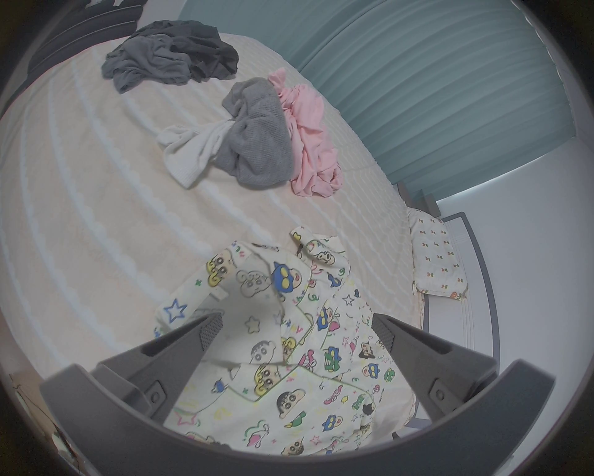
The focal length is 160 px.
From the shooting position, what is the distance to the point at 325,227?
364 mm

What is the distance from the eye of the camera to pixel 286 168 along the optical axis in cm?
25.7

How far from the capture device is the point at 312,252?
0.836 feet

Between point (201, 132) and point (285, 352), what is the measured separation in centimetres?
36.0

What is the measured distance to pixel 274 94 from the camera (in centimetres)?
20.0

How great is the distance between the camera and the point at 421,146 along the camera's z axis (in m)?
1.008

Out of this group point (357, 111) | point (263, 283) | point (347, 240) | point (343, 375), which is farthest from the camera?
point (357, 111)

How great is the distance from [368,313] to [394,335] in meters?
0.346

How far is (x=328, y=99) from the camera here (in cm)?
102.9

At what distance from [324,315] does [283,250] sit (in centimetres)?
15.4

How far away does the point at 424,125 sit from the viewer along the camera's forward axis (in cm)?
87.3

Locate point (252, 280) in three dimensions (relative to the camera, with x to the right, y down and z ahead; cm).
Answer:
(-5.9, 5.9, 21.1)

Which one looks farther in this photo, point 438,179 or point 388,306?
point 438,179

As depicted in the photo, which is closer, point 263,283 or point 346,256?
point 263,283

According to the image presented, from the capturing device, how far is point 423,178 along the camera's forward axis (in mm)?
1225

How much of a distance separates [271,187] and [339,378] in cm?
40.1

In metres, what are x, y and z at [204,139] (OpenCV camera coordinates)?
(-0.134, -0.143, 0.193)

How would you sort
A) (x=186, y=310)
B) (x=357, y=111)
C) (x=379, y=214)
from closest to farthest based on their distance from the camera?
(x=186, y=310) < (x=379, y=214) < (x=357, y=111)

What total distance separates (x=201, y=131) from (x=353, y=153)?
0.683m

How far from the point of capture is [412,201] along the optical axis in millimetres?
1331

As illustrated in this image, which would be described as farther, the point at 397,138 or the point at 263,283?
the point at 397,138

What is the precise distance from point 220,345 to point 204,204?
0.622 feet

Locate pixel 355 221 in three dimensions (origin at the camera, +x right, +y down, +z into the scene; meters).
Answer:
(0.181, -0.049, 0.471)
